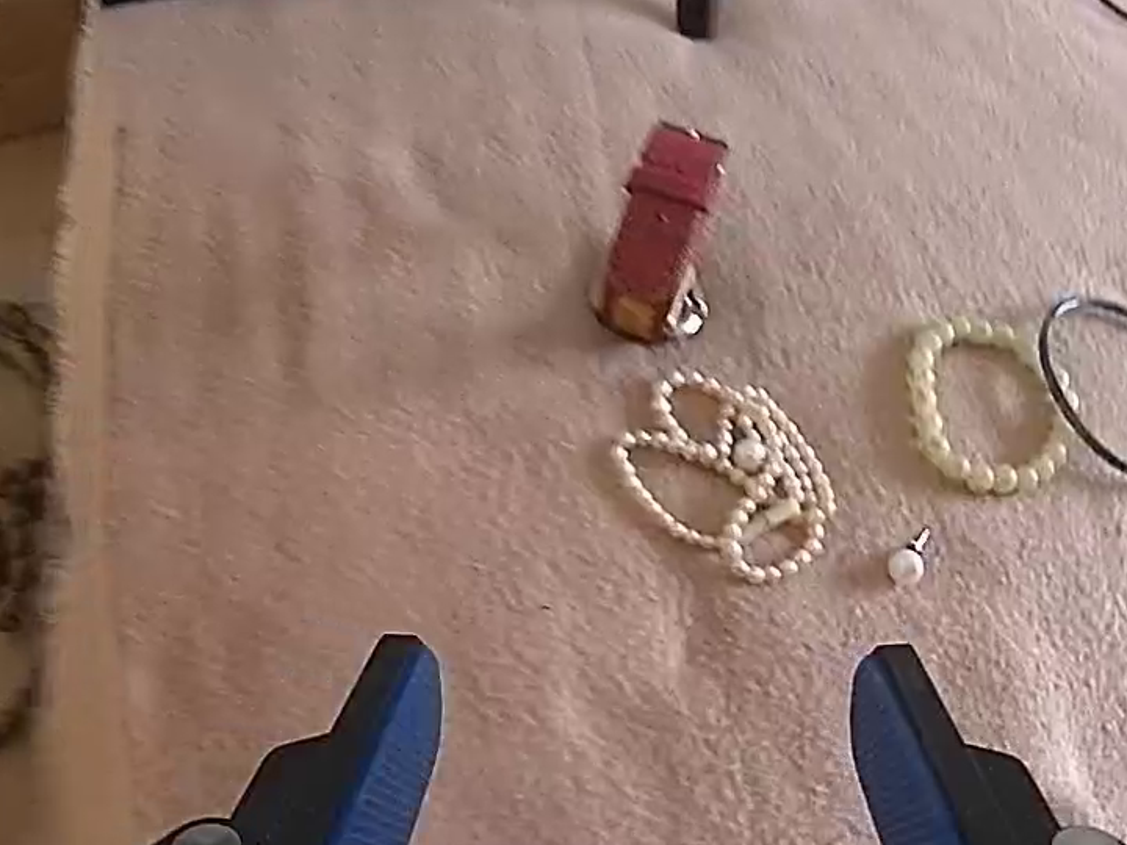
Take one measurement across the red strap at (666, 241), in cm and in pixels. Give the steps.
Actual size ≈ 5.6 cm
Edge pixels: (641, 343), (693, 132)
Size in the image = √((693 - 641)² + (343 - 132)²) = 217 px
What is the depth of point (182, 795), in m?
0.179
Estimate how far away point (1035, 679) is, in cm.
22.6
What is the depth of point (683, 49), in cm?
34.3
